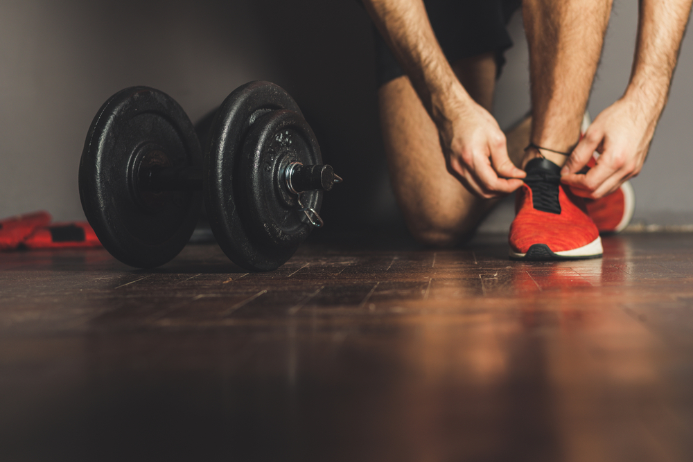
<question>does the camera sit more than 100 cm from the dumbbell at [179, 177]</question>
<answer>no</answer>
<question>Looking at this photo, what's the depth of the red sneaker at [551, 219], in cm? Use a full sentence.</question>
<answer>Measured from the camera, the red sneaker at [551, 219] is 87.6 cm away.</answer>
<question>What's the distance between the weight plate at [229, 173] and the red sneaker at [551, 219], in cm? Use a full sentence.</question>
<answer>The weight plate at [229, 173] and the red sneaker at [551, 219] are 40.6 cm apart.</answer>
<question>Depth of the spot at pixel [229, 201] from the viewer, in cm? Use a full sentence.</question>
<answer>The depth of the spot at pixel [229, 201] is 74.1 cm.</answer>
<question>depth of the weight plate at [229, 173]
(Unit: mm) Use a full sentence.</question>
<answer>The camera sees the weight plate at [229, 173] at a depth of 745 mm.</answer>
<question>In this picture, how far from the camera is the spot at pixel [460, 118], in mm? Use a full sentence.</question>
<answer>The distance between the lens and the spot at pixel [460, 118] is 876 mm.</answer>
